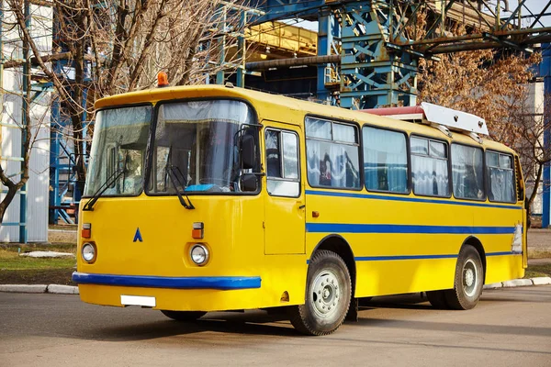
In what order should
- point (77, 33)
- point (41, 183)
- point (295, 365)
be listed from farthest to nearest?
point (41, 183) → point (77, 33) → point (295, 365)

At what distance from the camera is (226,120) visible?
10328 millimetres

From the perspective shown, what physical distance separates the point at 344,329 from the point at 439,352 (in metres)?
2.32

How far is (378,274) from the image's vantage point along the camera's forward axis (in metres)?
12.7

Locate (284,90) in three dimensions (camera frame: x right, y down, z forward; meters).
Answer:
(0.46, -4.95, 50.34)

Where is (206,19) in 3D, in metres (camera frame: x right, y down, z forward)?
(-1.44, -3.40, 19.67)

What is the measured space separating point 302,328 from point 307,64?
3364cm

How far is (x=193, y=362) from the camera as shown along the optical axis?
9.03 meters

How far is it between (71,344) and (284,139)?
3.29 m

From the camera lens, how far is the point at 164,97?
1069 centimetres

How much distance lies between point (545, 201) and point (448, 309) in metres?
40.6

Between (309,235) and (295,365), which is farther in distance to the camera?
(309,235)

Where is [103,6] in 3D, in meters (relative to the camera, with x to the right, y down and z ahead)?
(-3.39, -3.48, 18.67)

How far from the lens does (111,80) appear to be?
1742 centimetres

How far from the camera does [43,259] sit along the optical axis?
24609 millimetres

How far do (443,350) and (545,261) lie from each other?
18.0 m

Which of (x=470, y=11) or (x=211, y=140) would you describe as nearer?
(x=211, y=140)

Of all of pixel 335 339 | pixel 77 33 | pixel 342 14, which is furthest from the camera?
pixel 342 14

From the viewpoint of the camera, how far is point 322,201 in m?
11.5

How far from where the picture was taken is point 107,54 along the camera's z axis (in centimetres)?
1914

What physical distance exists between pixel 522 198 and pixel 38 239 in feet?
67.0

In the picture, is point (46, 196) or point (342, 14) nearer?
point (342, 14)

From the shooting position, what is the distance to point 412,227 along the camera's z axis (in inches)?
538
